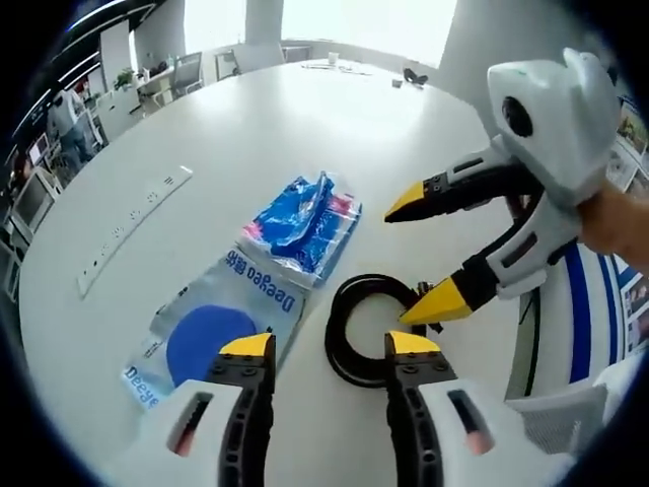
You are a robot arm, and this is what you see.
1. Can you see whether the surface at (221, 75) or the surface at (225, 147) is farther from the camera? Reply in plain English.
The surface at (221, 75) is the more distant one.
2. Depth estimate for the surface at (260, 294), please. Reply in plain English.
Approximately 19.3 cm.
3. For my depth test, please say which of the surface at (395, 252) and the surface at (308, 120) is the farther object. Reply in plain English.
Probably the surface at (308, 120).
4. Work out how far the surface at (175, 126) is from the camera's viewpoint. Reply in plain English.
Around 41.1 cm.
5. Calculate the distance from the surface at (205, 227) to the surface at (260, 294). Reply in plain English.
12.8 cm
